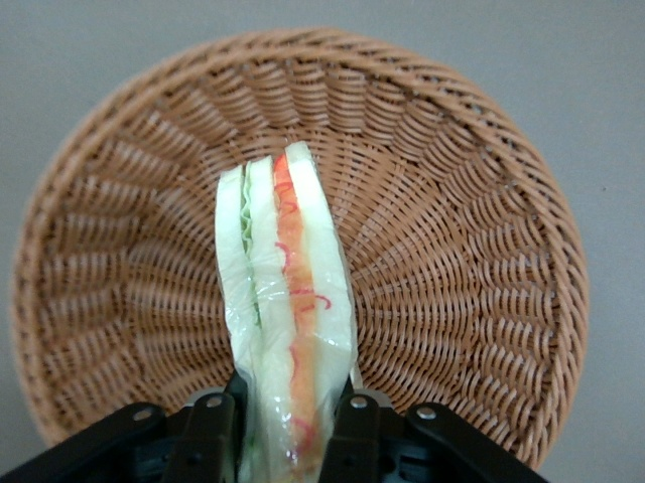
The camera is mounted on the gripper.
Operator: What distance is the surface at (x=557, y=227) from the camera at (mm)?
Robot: 191
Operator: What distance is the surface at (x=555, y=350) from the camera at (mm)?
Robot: 200
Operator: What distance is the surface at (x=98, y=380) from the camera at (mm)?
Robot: 225
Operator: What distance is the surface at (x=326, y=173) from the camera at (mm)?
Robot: 228
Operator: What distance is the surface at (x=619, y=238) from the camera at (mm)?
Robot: 251
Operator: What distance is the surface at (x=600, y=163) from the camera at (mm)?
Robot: 245
